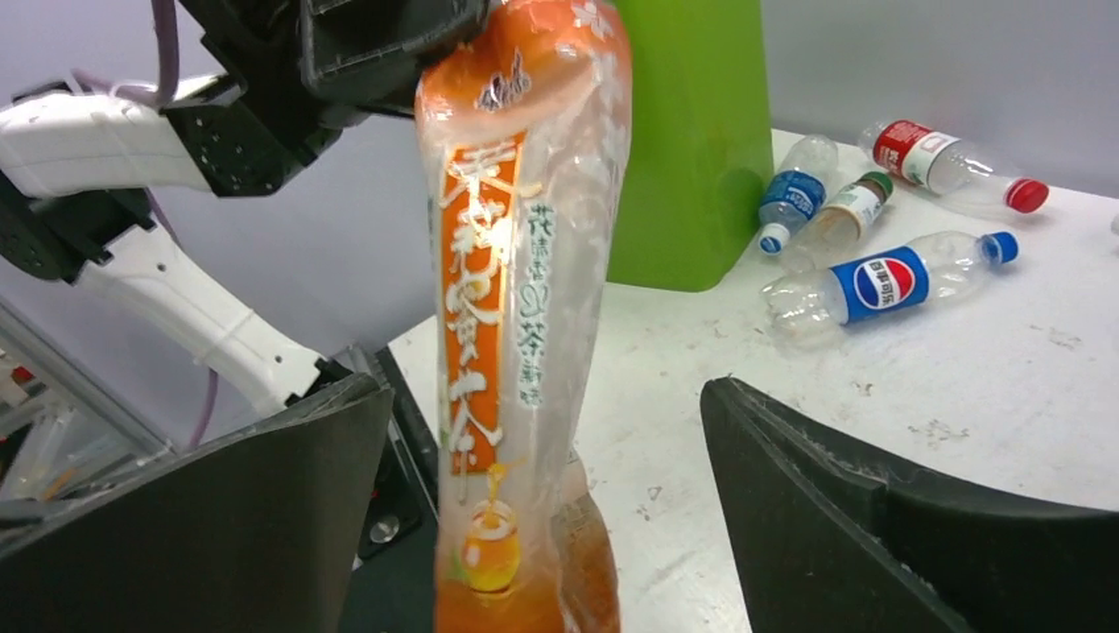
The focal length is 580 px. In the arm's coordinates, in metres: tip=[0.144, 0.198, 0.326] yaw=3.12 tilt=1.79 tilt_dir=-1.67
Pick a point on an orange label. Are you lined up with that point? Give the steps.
Orange label: at (479, 174)
Spot straight below the gripper: (543, 386)
Error right in the image: about 0.004 m
Error up in the image: about 0.018 m
Image right, in the arm's axes = (cos(yaw), sin(yaw)) = (cos(3.12), sin(3.12)) = (-1.000, 0.022)
Image up, in the arm's axes = (-sin(yaw), cos(yaw)) = (-0.022, -1.000)
Move = error right * image right + error up * image up = 0.004 * (-1.000, 0.022) + 0.018 * (-0.022, -1.000) = (-0.004, -0.018) m
Target = tip + move = (0.144, 0.198) + (-0.004, -0.018) = (0.140, 0.180) m
Length of the move = sqrt((-0.004)^2 + (-0.018)^2) = 0.018 m
Lined up (within 0.02 m)? 0.018 < 0.02, so yes
